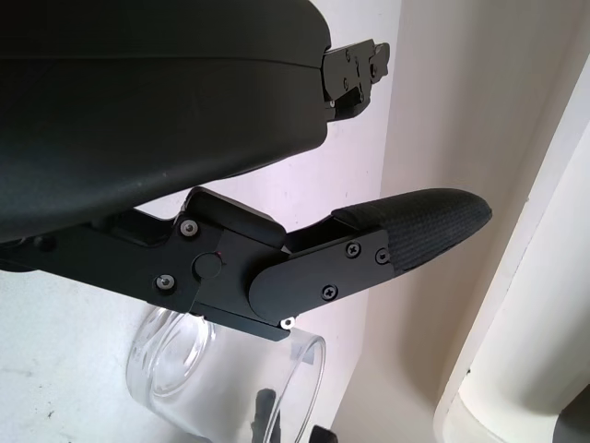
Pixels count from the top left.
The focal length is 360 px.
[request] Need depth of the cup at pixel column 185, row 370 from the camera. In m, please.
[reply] The camera is 0.224 metres from the cup at pixel column 185, row 370.
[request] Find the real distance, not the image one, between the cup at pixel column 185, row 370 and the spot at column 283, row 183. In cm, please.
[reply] Approximately 17.1 centimetres.
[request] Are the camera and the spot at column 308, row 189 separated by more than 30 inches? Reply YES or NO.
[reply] NO
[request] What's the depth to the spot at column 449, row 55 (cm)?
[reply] Roughly 47.4 centimetres from the viewpoint.
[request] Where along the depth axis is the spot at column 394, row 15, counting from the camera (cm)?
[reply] It's roughly 45.1 centimetres from the lens.
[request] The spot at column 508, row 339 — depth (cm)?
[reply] Depth: 64.2 centimetres.
